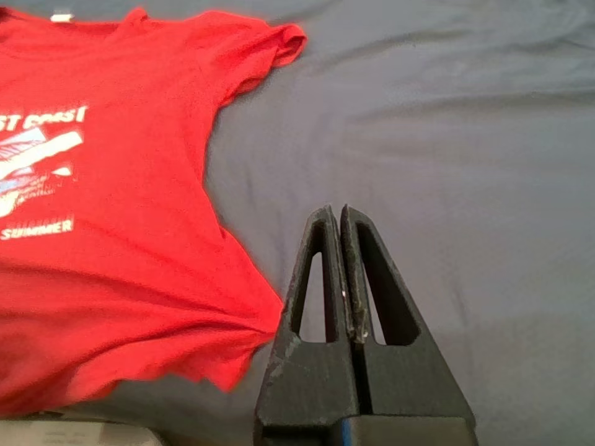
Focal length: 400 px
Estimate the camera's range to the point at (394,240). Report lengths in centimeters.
around 37.6 cm
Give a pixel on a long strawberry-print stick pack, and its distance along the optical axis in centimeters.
no long strawberry-print stick pack in view
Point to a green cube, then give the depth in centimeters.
no green cube in view
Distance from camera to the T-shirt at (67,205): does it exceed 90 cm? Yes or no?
no
